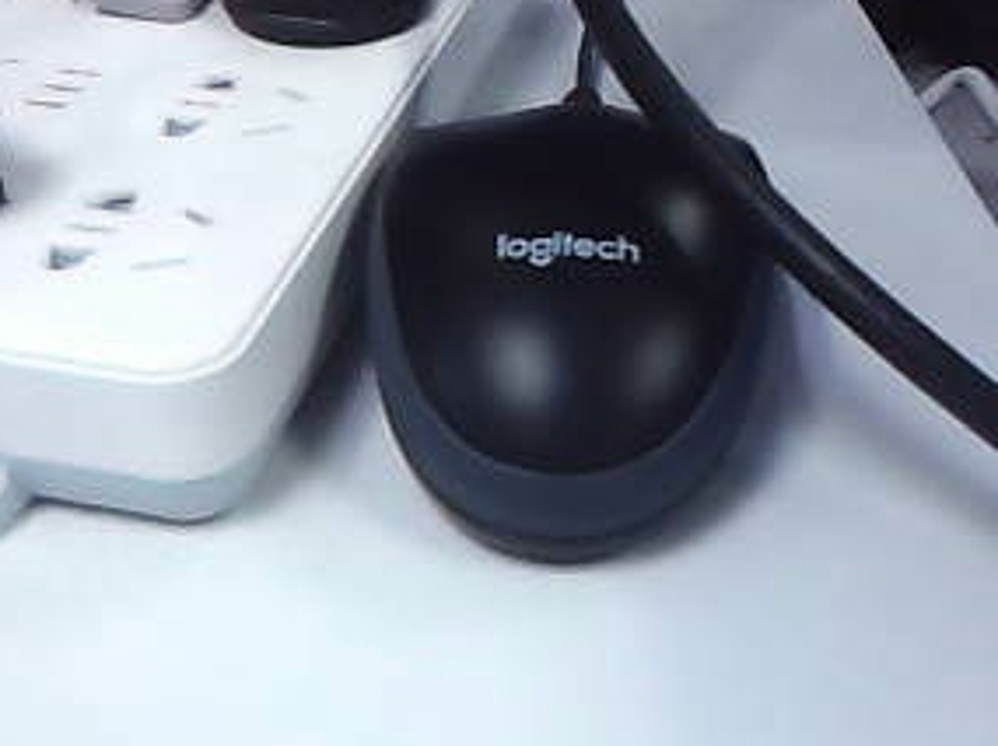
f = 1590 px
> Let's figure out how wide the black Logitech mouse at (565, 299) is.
60 millimeters
